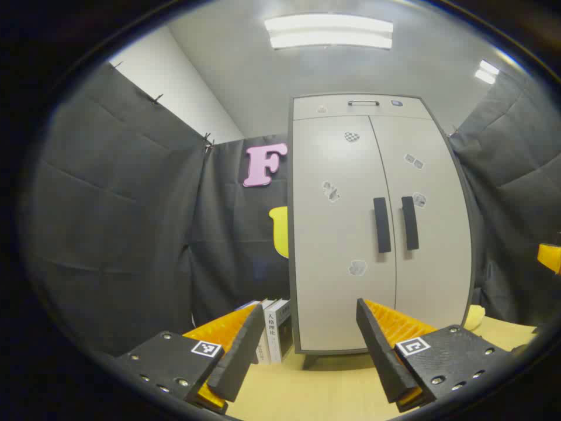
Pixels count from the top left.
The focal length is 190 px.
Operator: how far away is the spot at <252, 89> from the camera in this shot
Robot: 74.4 in
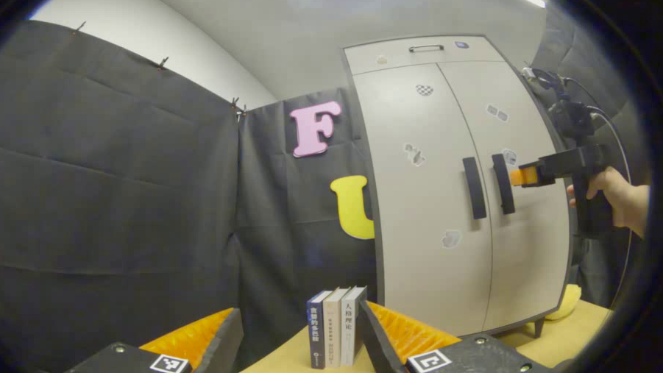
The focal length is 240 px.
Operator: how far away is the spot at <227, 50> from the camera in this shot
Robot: 75.0 in
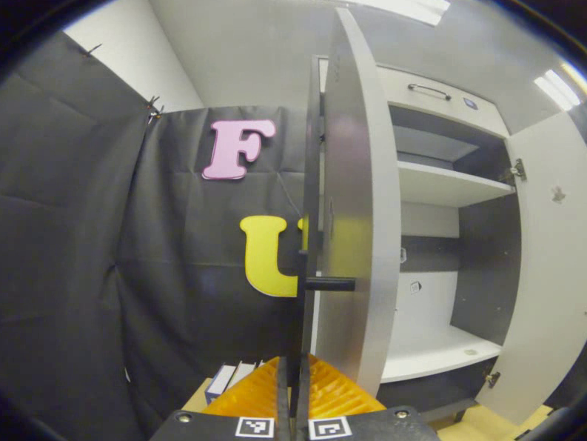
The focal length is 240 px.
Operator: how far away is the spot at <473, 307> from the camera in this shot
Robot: 19.4 in
